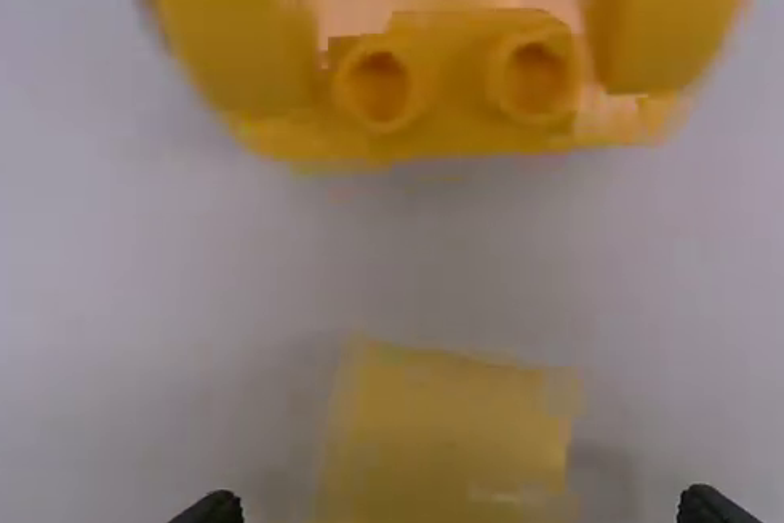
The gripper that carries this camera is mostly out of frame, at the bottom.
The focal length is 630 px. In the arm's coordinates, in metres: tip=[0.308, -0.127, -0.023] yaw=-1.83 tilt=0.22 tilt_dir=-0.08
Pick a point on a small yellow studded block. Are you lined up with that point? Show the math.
Small yellow studded block: pixel (445, 440)
Where the gripper would land: (460, 522)
Error right in the image ≈ -0.002 m
Error up in the image ≈ 0.014 m
Image right, in the arm's axes = (cos(yaw), sin(yaw)) = (cos(-1.83), sin(-1.83)) = (-0.256, -0.967)
Image up, in the arm's axes = (-sin(yaw), cos(yaw)) = (0.967, -0.256)
Move = error right × image right + error up × image up = -0.002 × (-0.256, -0.967) + 0.014 × (0.967, -0.256) = (0.014, -0.002) m
New position = tip + move = (0.308, -0.127) + (0.014, -0.002) = (0.322, -0.129) m
Distance to move = √(0.014² + (-0.002)²) = 0.014 m
Lined up (within 0.02 m)? 0.014 < 0.02, so yes
